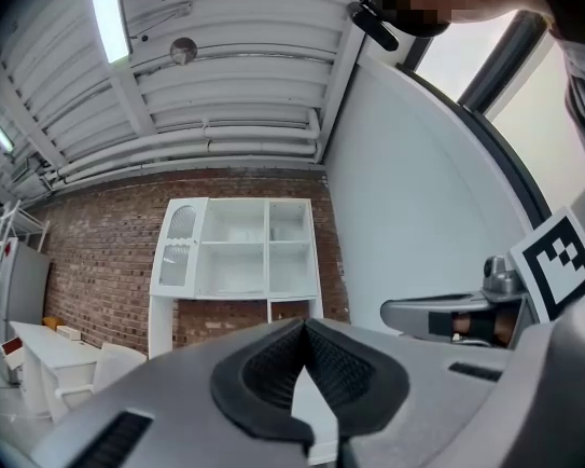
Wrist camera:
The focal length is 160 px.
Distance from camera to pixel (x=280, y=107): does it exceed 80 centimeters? yep
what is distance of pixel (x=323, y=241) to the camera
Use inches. 53.5 inches
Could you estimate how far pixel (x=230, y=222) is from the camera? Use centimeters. 122.2 centimeters
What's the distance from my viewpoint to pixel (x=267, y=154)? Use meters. 1.474 meters
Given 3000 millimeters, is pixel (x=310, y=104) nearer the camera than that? yep
